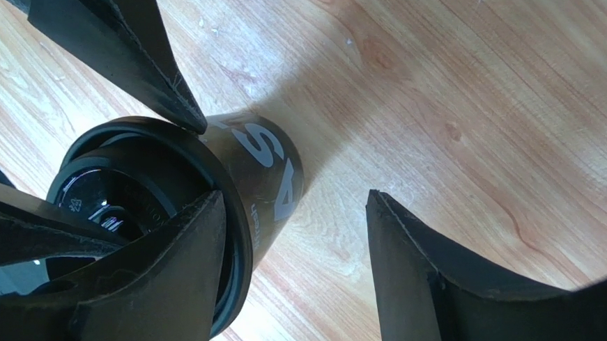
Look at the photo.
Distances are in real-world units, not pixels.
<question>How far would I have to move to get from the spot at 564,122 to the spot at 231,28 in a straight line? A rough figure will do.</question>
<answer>16 cm</answer>
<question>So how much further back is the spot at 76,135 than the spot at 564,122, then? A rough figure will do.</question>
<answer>11 cm</answer>
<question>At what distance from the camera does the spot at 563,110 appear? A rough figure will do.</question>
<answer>19 cm</answer>
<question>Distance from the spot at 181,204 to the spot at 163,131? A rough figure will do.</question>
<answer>3 cm</answer>
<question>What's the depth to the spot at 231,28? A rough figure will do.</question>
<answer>23 cm</answer>
